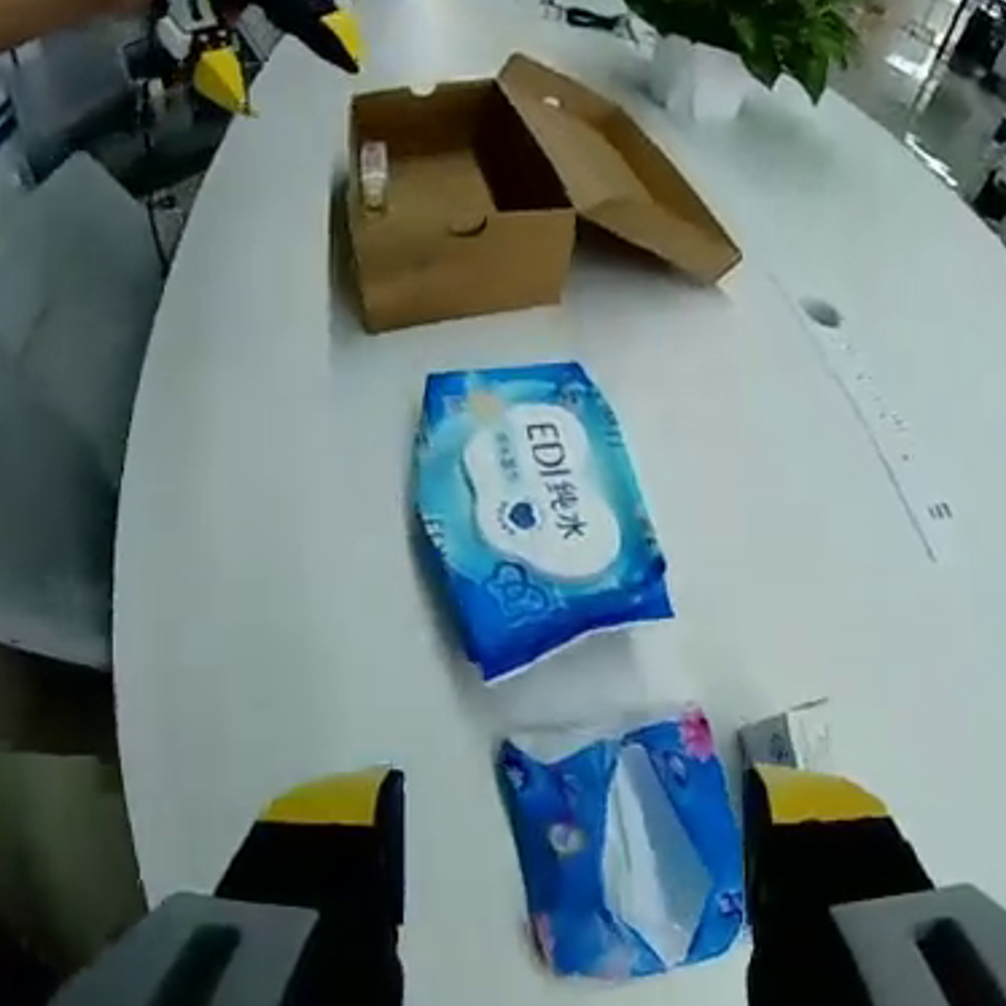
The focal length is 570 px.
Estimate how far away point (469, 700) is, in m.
0.290
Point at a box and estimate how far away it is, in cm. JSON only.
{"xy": [501, 160], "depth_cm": 47.9}
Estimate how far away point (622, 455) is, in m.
0.324
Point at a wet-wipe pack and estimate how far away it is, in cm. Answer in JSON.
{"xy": [620, 810], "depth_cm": 22.1}
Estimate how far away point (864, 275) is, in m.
0.520
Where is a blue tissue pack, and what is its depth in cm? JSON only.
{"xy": [536, 528], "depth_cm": 28.9}
